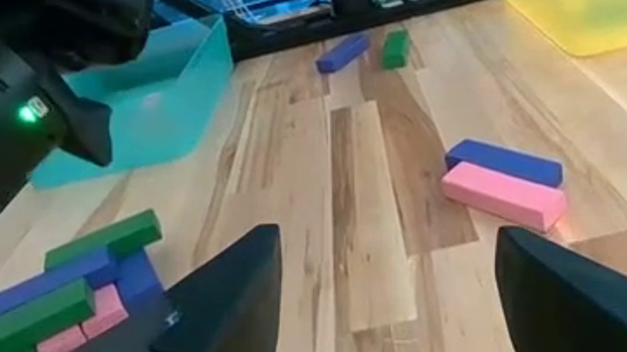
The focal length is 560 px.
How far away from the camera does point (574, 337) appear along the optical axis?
7.7cm

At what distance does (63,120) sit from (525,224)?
0.25m

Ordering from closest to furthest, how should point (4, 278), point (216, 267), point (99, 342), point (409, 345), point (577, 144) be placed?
point (99, 342) → point (216, 267) → point (409, 345) → point (577, 144) → point (4, 278)

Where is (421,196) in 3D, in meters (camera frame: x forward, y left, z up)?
(0.378, -0.073, -0.014)

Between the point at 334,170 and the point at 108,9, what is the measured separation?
0.23m

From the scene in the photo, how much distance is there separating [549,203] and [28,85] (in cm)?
26.4

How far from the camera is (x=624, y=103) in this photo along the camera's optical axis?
40.5 centimetres

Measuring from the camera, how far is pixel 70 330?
33.6 cm

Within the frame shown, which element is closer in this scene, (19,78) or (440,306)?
(19,78)

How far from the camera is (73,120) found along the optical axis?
0.765 feet

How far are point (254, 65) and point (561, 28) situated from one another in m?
0.38

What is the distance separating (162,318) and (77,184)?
1.709 feet

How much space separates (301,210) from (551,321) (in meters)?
0.32

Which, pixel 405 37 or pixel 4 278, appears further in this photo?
pixel 405 37

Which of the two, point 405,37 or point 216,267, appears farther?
point 405,37

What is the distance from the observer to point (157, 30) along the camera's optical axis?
2.349 feet

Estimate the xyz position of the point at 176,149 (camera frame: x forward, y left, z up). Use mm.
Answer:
(529, 125, 25)

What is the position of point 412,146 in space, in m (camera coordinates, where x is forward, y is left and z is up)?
(0.437, -0.078, 0.023)

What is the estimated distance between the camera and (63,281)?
35.7 centimetres

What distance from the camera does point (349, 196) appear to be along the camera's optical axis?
0.40m

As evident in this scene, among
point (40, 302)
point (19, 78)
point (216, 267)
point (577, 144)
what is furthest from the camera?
point (577, 144)

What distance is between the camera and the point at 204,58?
24.03 inches

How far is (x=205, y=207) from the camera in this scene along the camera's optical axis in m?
0.45
